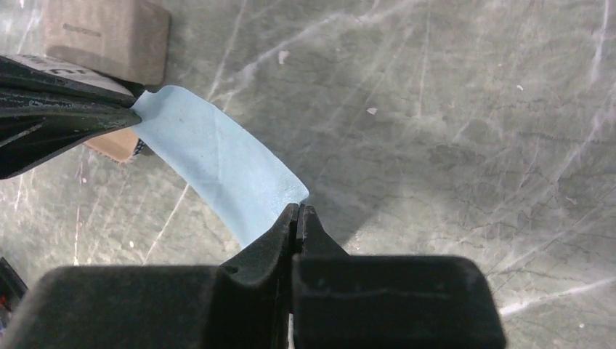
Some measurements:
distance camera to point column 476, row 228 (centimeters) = 16.8
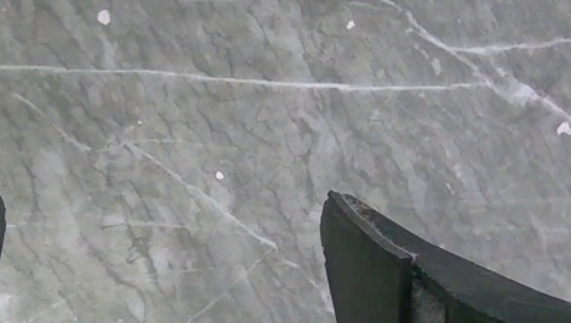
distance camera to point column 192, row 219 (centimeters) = 31.1
